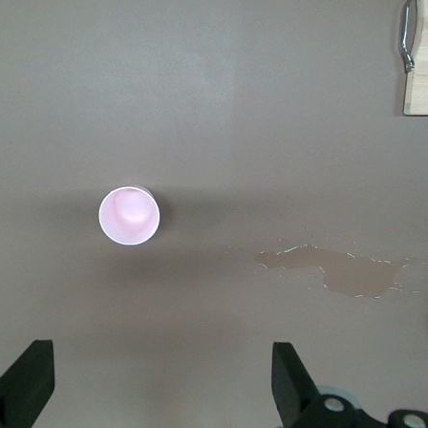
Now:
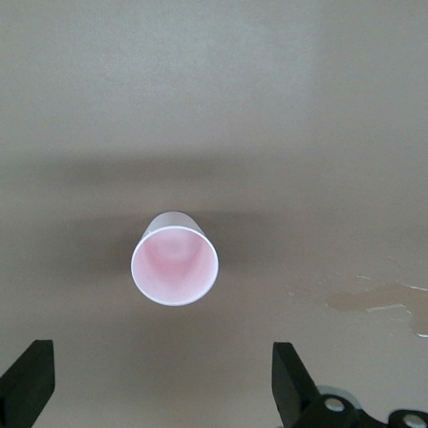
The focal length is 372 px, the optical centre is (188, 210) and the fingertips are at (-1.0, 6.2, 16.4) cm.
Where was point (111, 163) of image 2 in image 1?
[91, 150]
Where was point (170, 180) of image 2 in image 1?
[134, 162]
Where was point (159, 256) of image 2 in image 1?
[121, 212]
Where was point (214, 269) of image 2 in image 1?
[155, 218]
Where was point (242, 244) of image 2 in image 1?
[186, 211]
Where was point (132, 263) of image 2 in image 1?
[100, 213]
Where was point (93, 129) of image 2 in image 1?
[78, 125]
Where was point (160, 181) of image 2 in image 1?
[126, 163]
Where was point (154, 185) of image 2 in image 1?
[122, 166]
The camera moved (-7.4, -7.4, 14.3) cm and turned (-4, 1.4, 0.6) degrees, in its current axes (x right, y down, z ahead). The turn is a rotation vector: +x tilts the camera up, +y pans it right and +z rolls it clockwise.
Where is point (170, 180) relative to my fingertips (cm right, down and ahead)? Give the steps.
In image 1: (134, 162)
Lens distortion: small
Without the rotation = (134, 162) rotated by (4, -1.4, -0.6) degrees = (123, 136)
Disparity in x = 123 - 170 = -47 px
Pixels from centre = 123 - 188 = -65 px
Depth = (focal length * move right - pixels from centre * move ahead) / disparity = (372 * (-7.4) - (-65) * 14.3) / (-47) = (-2752.8 - (-929.5)) / (-47) = -1823.3 / (-47) = 38.8 cm
Right of the camera = (x - centre x) * depth / focal length = (170 - 188) * 38.8 / 372 = -1.9 cm
Down from the camera = (y - centre y) * depth / focal length = (180 - 210) * 38.8 / 372 = -3.1 cm
From the fingertips = (right, down, depth) - fingertips = (-1.9, -3.1, 38.8) - (-1.0, 6.2, 16.4) = (-0.9, -9.3, 22.4) cm
Between the fingers? no
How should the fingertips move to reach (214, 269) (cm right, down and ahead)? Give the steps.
In image 1: (155, 218)
Lens distortion: small
Without the rotation = (155, 218) rotated by (4, -1.4, -0.6) degrees = (146, 192)
Disparity in y = 192 - 269 = -77 px
Pixels from centre = 192 - 210 = -18 px
Depth = (focal length * move down - pixels from centre * move ahead) / disparity = (372 * (-7.4) - (-18) * 14.3) / (-77) = (-2752.8 - (-257.4)) / (-77) = -2495.4 / (-77) = 32.4 cm
Right of the camera = (x - centre x) * depth / focal length = (214 - 188) * 32.4 / 372 = 2.3 cm
Down from the camera = (y - centre y) * depth / focal length = (269 - 210) * 32.4 / 372 = 5.1 cm
From the fingertips = (right, down, depth) - fingertips = (2.3, 5.1, 32.4) - (-1.0, 6.2, 16.4) = (3.3, -1.1, 16.0) cm
Between the fingers? no
